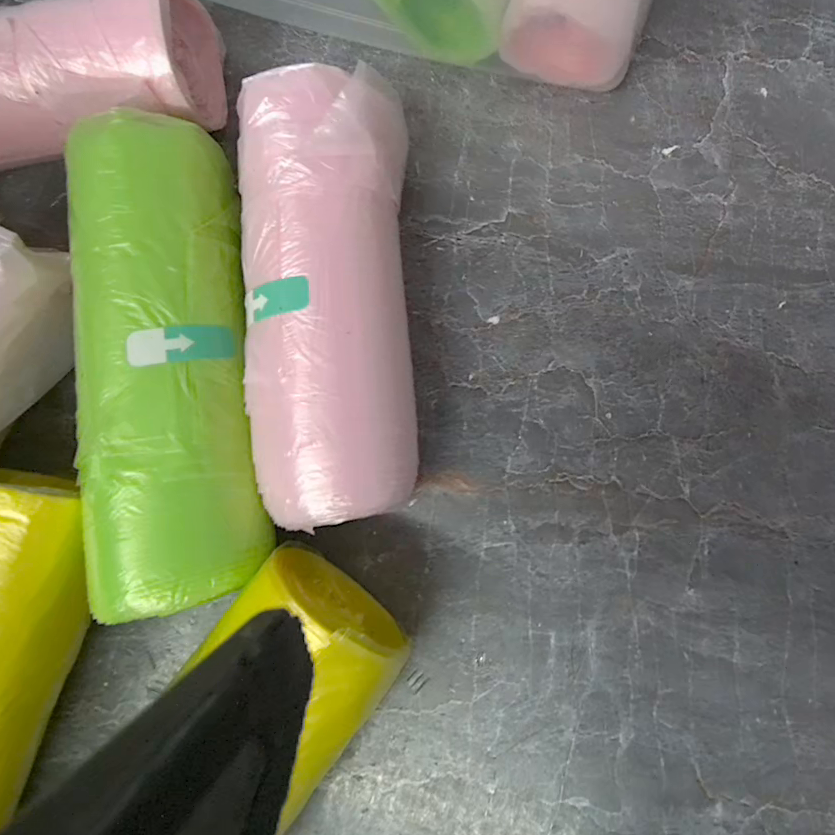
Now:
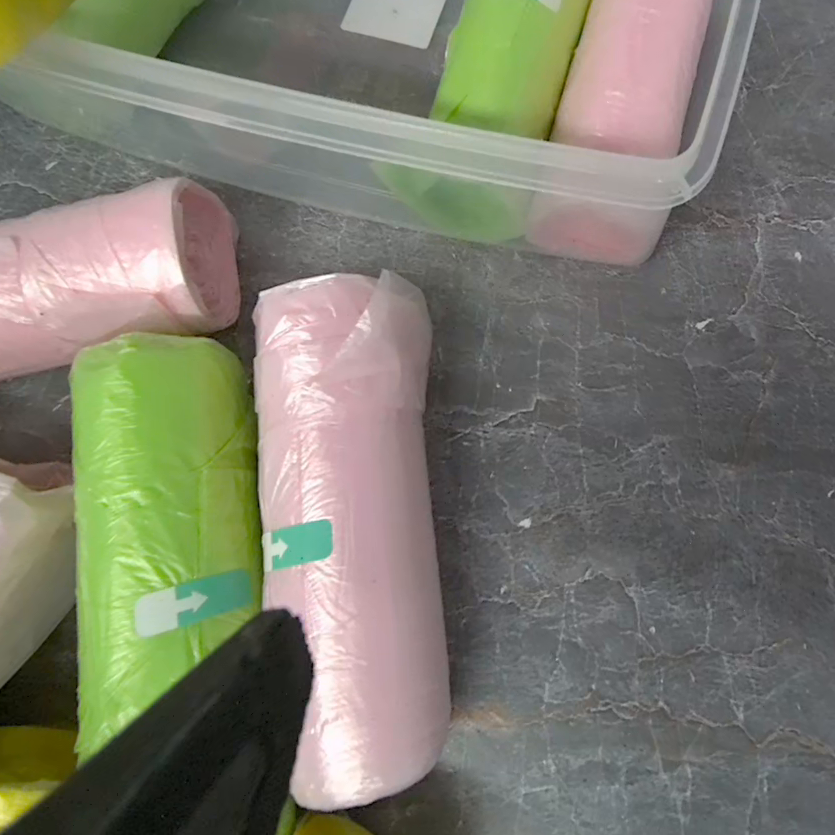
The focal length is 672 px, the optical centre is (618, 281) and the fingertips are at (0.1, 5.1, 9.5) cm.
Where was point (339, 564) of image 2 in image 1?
[314, 314]
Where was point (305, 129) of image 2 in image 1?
out of view
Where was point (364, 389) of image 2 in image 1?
[340, 167]
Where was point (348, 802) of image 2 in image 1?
[321, 517]
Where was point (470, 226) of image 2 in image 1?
[448, 47]
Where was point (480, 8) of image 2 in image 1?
out of view
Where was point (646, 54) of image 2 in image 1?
out of view
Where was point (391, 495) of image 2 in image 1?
[365, 262]
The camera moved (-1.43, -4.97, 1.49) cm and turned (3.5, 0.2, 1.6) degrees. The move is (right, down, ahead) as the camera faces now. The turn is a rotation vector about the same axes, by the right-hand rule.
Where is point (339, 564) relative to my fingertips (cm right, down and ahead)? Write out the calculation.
Match in image 1: (314, 314)
Lens distortion: small, but non-square pixels can throw off triangulation
Estimated depth ≈ 19.1 cm
Right of the camera ≈ -8.0 cm
Down from the camera ≈ 7.5 cm
From the fingertips = (right, down, depth) - fingertips = (-8.0, 7.5, 19.1) - (0.1, 5.1, 9.5) = (-8.1, 2.4, 9.6) cm
Between the fingers? no
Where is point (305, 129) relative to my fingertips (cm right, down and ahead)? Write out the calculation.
Match in image 1: out of view, so can't triangulate
Estimated depth ≈ 18.4 cm
Right of the camera ≈ -8.6 cm
Down from the camera ≈ -3.9 cm
From the fingertips = (right, down, depth) - fingertips = (-8.6, -3.9, 18.4) - (0.1, 5.1, 9.5) = (-8.7, -9.0, 8.9) cm
Between the fingers? no
